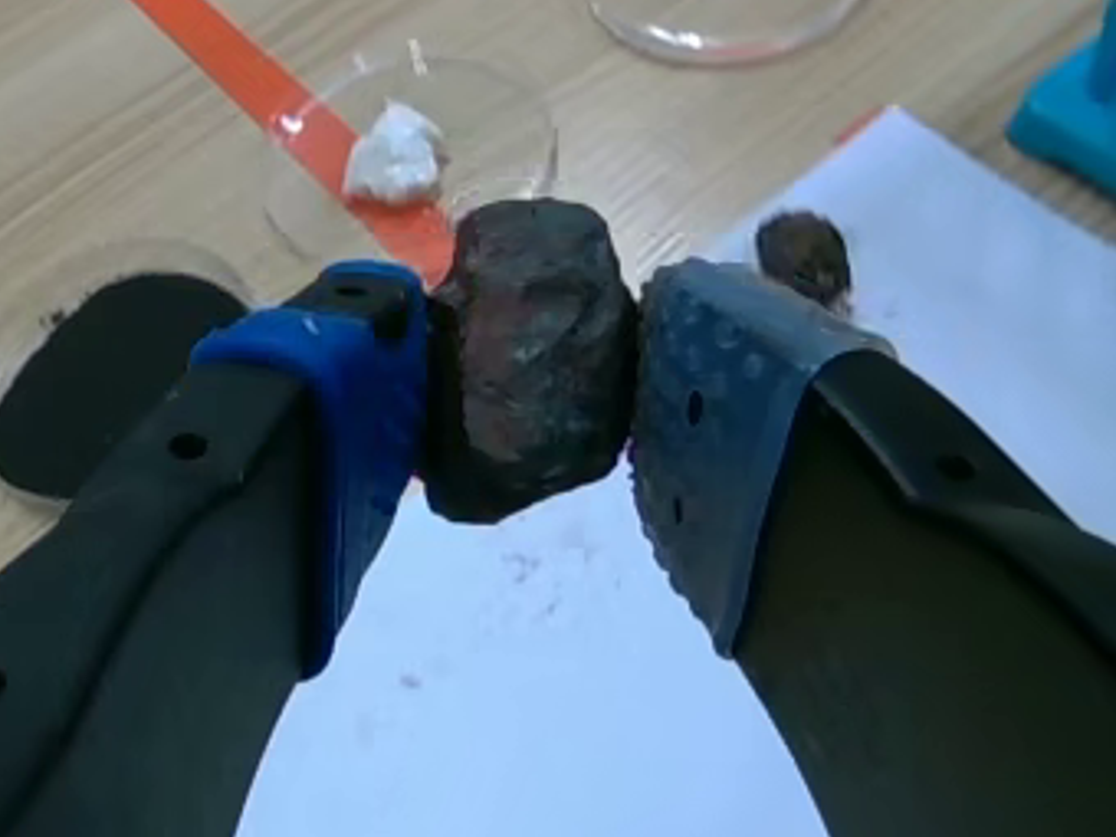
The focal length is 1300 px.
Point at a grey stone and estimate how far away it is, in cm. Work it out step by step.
Position in the image: (530, 392)
Edge pixels: (523, 506), (542, 201)
Size in the image = sqrt((542 - 523)^2 + (506 - 201)^2) = 306 px
Real size: about 3.3 cm
Distance from the camera = focal length * real size / size in the image = 1300 * 3.3 / 306 = 14.0 cm
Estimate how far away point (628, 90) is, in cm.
39.9
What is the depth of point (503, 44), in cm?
42.4
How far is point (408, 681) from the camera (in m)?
0.300
